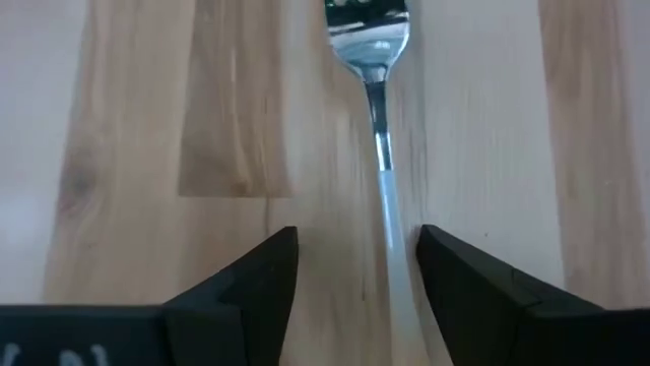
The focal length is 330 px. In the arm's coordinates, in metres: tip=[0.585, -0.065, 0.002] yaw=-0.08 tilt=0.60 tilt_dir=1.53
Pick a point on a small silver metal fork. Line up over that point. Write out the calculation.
Small silver metal fork: pixel (378, 113)
Spot straight below the gripper: (361, 241)
Error right in the image ≈ 0.006 m
Error up in the image ≈ 0.041 m
Image right, in the arm's axes = (cos(yaw), sin(yaw)) = (cos(-0.08), sin(-0.08)) = (0.997, -0.080)
Image up, in the arm's axes = (-sin(yaw), cos(yaw)) = (0.080, 0.997)
Move = error right × image right + error up × image up = 0.006 × (0.997, -0.080) + 0.041 × (0.080, 0.997) = (0.009, 0.040) m
Target = tip + move = (0.585, -0.065) + (0.009, 0.040) = (0.594, -0.025) m
Length of the move = √(0.009² + 0.040²) = 0.041 m
Already lined up (within 0.02 m)? 0.041 ≥ 0.02, so no
